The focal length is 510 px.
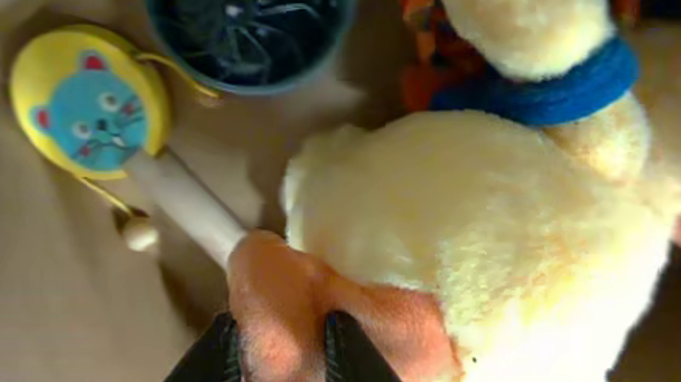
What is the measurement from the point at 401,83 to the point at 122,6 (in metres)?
0.09

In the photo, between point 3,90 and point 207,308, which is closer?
point 3,90

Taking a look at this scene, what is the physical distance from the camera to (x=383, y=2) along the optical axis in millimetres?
139

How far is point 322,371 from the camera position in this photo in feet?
0.30

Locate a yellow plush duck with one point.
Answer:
[488,221]

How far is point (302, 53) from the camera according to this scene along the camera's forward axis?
12.6cm

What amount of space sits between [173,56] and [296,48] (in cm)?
3.3

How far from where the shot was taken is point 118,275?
0.585 ft

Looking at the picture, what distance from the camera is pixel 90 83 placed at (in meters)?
0.14

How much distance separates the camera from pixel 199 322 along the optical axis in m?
0.20

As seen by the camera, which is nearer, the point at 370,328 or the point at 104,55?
the point at 370,328

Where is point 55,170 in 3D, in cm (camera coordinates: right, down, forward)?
(-9.8, -0.7, 16.4)

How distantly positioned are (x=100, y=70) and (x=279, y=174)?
2.56 inches

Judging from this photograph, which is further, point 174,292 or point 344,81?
point 174,292

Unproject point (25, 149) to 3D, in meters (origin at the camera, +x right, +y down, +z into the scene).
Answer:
(-0.104, -0.013, 0.157)

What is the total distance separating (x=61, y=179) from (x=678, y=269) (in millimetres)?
206

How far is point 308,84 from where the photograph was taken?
152mm

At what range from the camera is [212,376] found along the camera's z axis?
0.07 m
